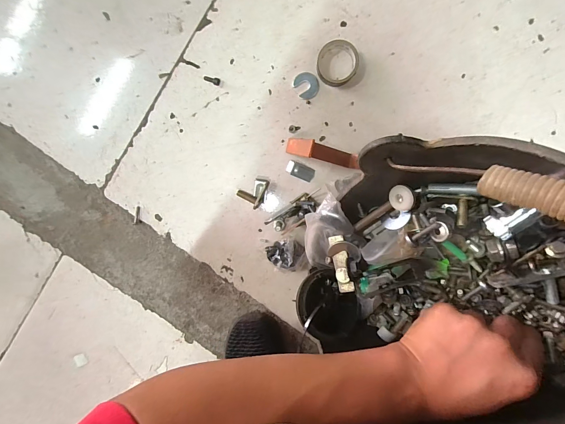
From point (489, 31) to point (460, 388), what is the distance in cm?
41.9

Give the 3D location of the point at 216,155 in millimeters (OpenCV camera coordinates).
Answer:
(-98, -82, 420)

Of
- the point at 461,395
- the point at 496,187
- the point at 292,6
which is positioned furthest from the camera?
the point at 292,6

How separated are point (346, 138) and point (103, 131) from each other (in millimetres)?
359

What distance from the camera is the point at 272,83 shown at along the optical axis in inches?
15.75

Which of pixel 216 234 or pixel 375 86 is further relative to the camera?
pixel 216 234

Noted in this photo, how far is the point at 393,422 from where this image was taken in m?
0.241

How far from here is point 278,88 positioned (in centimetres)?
40.1

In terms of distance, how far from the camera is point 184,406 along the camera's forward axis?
8.62 inches

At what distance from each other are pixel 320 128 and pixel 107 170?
13.00 inches

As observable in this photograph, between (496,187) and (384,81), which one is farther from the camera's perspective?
(384,81)

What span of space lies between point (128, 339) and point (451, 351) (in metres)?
0.484

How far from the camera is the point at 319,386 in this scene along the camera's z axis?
0.248 m

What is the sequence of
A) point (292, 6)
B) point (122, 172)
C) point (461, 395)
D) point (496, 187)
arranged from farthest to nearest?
1. point (122, 172)
2. point (292, 6)
3. point (461, 395)
4. point (496, 187)

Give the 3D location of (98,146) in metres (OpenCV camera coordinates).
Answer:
(-0.280, -0.099, 0.430)

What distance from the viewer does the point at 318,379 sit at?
9.89 inches

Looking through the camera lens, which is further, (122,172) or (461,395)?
(122,172)

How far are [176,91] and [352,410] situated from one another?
42.8 cm

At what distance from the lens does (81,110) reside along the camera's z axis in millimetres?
424

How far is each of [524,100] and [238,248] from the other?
0.444 m

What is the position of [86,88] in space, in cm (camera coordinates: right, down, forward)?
(-28.9, -18.2, 41.3)

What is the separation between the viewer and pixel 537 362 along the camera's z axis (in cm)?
24.3

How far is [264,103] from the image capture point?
406 mm
